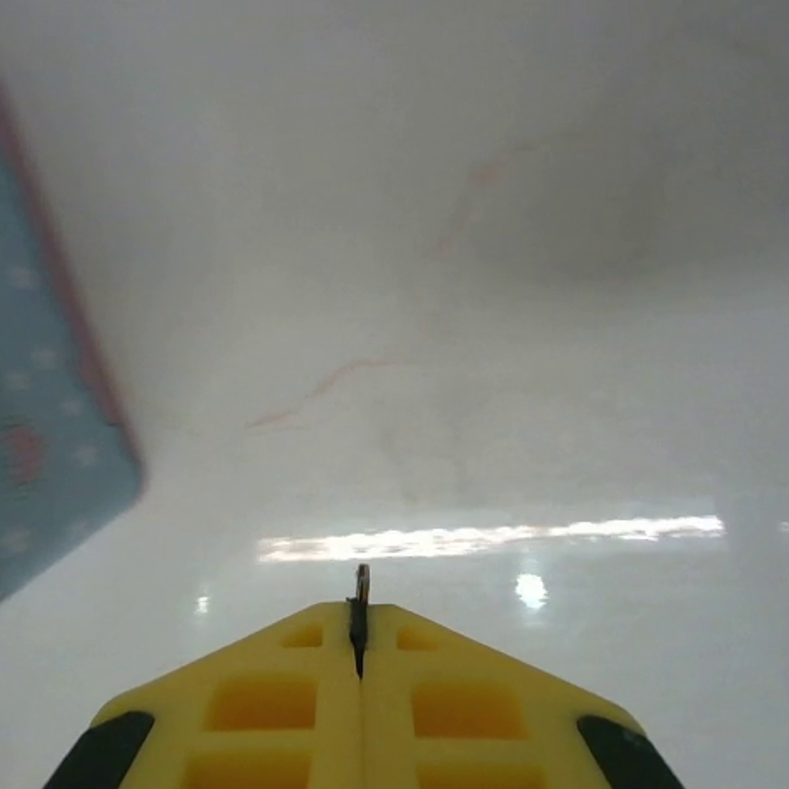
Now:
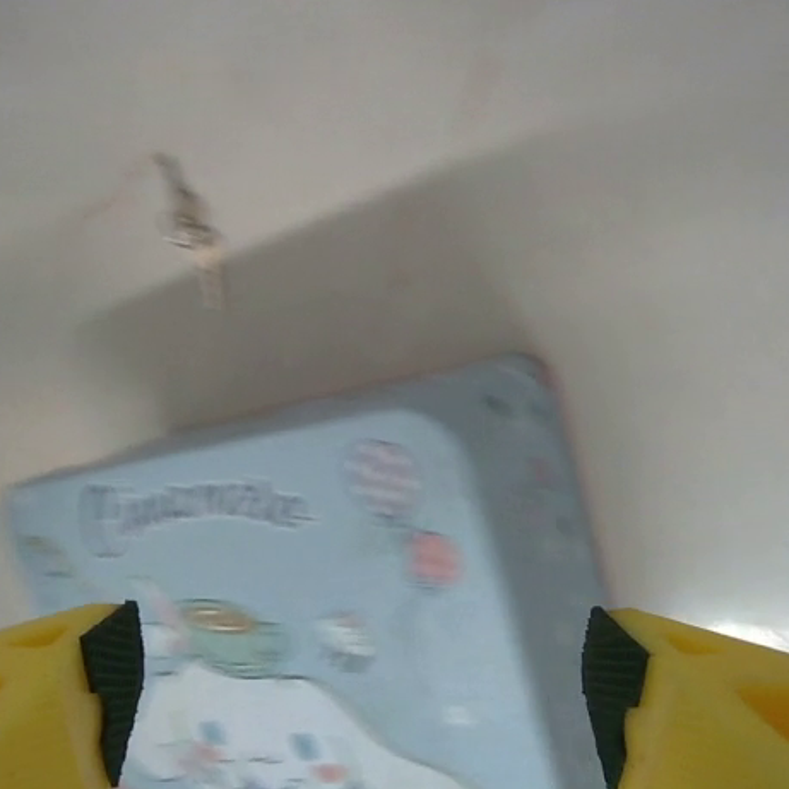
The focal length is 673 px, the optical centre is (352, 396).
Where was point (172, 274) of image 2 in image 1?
out of view
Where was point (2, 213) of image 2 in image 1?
out of view
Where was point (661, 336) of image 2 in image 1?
[135, 16]
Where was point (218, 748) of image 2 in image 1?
out of view
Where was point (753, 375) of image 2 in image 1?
[225, 54]
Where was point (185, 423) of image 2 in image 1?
out of view
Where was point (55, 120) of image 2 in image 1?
out of view
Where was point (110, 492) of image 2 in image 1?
out of view
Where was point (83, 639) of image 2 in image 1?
on the gripper
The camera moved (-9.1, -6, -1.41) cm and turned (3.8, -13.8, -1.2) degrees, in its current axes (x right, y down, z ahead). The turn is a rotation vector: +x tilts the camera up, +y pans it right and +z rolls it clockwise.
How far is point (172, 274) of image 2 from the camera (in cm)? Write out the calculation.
Match in image 1: out of view, so can't triangulate
Depth ≈ 26.2 cm
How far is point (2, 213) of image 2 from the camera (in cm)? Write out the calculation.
Match in image 1: out of view, so can't triangulate
Depth ≈ 30.8 cm
